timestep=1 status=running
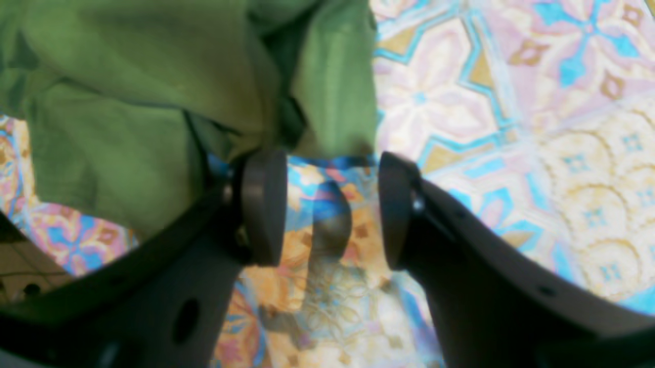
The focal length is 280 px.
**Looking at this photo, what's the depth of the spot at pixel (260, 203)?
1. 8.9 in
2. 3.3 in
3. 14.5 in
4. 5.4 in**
2. 3.3 in

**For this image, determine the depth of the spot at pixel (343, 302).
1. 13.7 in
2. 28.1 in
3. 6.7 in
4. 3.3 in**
3. 6.7 in

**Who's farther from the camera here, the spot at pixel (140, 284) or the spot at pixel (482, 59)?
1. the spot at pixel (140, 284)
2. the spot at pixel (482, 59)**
2. the spot at pixel (482, 59)

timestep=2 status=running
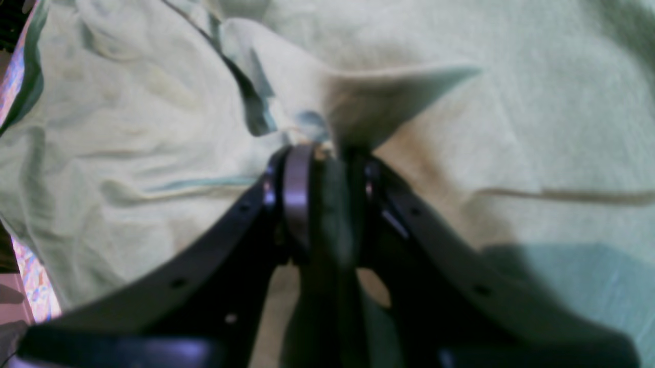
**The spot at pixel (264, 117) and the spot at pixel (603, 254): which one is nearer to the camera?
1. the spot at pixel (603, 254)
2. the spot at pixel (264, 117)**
1. the spot at pixel (603, 254)

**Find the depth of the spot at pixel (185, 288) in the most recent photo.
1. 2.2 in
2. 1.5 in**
1. 2.2 in

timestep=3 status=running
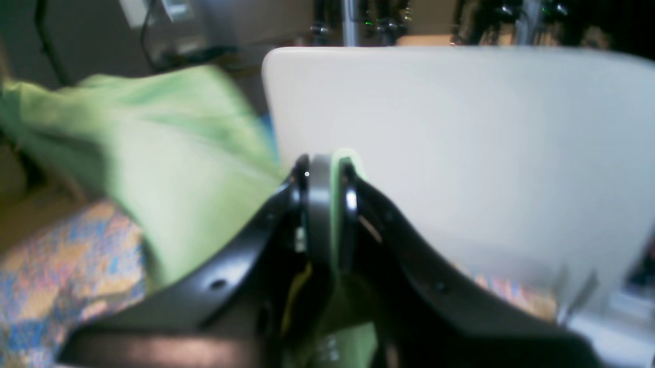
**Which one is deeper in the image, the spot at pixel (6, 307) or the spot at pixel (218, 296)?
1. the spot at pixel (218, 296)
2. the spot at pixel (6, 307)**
2. the spot at pixel (6, 307)

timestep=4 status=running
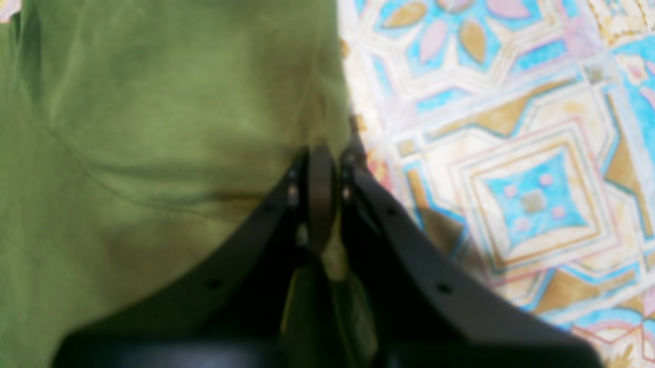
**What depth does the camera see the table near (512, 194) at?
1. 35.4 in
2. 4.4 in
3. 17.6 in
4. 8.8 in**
2. 4.4 in

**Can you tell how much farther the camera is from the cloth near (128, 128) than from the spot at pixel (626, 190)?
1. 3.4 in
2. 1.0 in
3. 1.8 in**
2. 1.0 in

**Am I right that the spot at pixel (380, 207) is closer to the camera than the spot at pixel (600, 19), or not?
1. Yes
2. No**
1. Yes

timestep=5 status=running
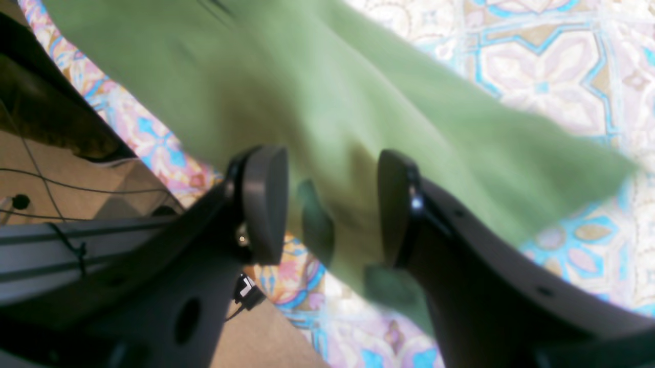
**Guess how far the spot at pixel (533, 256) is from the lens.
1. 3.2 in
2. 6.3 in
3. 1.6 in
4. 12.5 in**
2. 6.3 in

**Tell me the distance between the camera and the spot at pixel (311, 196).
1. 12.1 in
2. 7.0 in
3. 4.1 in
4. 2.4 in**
2. 7.0 in

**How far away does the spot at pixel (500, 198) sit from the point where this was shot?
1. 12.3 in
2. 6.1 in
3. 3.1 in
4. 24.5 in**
2. 6.1 in

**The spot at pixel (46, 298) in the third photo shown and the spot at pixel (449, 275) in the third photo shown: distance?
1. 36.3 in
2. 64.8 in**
1. 36.3 in

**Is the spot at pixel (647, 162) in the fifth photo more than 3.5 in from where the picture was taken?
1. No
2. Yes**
2. Yes

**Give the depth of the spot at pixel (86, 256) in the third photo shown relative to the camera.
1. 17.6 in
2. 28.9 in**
2. 28.9 in

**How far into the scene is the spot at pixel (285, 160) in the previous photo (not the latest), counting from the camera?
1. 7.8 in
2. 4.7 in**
2. 4.7 in

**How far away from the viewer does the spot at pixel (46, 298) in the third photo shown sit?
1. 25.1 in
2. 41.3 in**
1. 25.1 in

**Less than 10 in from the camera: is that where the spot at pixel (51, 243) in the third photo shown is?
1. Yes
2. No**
2. No

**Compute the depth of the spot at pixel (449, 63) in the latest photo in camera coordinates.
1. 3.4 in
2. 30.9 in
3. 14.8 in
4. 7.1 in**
4. 7.1 in

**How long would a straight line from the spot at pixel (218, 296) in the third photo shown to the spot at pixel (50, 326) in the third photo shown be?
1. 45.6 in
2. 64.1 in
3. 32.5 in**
3. 32.5 in

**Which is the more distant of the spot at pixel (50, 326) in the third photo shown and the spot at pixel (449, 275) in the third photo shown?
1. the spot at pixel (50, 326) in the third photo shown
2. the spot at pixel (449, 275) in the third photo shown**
1. the spot at pixel (50, 326) in the third photo shown

